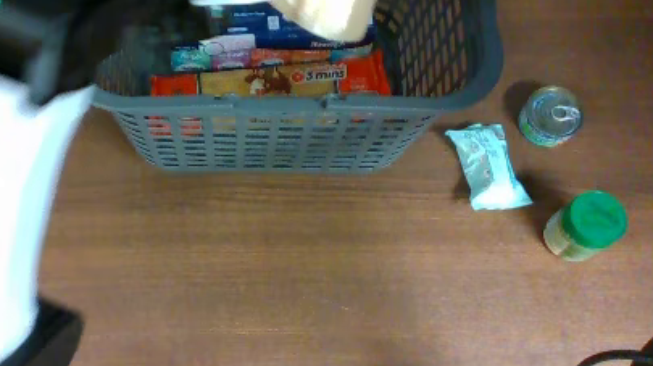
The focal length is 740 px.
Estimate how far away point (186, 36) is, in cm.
53.1
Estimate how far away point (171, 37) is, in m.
0.537
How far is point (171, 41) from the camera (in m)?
0.537
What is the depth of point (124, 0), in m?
0.402
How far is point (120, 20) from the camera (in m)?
0.406
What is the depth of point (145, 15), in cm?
47.6
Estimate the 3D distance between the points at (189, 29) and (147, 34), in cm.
3.6
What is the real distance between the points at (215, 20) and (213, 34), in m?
0.010
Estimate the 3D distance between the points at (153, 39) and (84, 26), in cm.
18.0
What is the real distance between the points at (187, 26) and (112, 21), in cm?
13.8
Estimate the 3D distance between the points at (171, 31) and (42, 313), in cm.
21.9
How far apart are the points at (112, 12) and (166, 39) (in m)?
0.149
